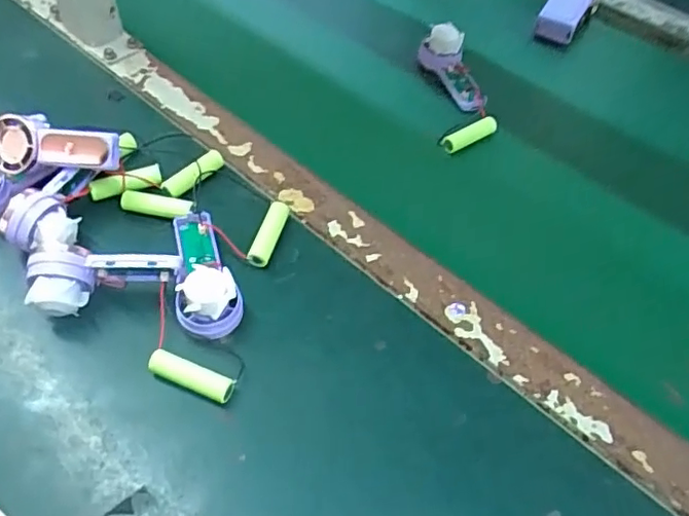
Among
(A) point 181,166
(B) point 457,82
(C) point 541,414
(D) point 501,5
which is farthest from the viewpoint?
(D) point 501,5

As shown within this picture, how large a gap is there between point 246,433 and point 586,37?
0.56 meters

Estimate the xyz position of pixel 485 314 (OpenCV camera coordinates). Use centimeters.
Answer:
(9.2, 3.6, 40.1)

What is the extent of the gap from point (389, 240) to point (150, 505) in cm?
22.5

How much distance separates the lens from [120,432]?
1.133 ft

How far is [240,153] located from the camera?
49.7 cm

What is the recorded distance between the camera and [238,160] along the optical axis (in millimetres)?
489

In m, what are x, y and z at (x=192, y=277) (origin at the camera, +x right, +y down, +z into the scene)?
(-0.092, 0.012, 0.375)

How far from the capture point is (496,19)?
72.5cm

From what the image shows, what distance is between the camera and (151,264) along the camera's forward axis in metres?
0.38

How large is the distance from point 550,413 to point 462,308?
8.3 centimetres

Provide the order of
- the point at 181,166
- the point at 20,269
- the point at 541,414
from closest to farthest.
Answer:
1. the point at 541,414
2. the point at 20,269
3. the point at 181,166

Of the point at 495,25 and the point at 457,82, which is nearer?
the point at 457,82

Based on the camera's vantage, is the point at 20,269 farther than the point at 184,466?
Yes

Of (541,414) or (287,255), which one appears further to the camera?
(287,255)

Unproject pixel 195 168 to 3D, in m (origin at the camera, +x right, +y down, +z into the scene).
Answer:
(-0.110, -0.066, 0.455)

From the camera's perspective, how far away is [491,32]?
0.73 metres

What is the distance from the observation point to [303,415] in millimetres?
354

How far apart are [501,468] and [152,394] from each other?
0.20m

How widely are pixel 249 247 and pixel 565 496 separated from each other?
0.799ft

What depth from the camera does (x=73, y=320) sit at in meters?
0.39

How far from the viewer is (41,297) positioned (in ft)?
1.22

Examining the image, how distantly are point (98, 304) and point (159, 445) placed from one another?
0.364 feet
